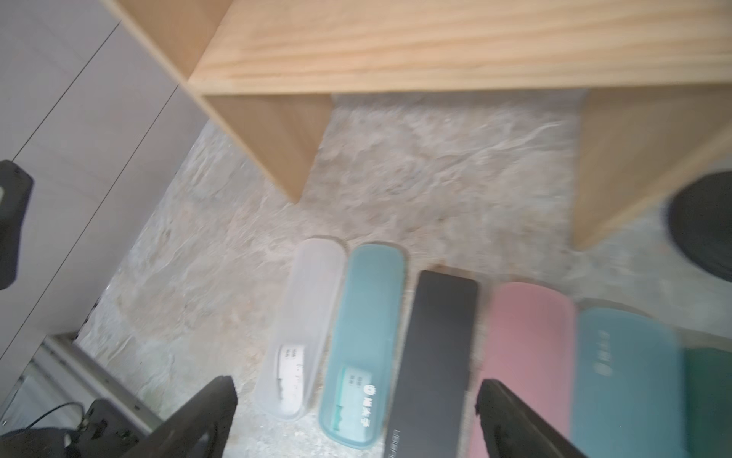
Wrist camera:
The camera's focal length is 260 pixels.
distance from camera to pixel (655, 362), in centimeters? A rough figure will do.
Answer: 23 cm
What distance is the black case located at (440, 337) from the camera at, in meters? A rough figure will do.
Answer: 0.29 m
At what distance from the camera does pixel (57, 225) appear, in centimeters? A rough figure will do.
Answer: 47 cm
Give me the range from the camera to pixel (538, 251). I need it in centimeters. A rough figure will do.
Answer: 30 cm
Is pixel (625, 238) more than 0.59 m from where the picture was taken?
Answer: nope
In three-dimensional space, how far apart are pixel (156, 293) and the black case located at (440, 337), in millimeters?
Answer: 487 mm
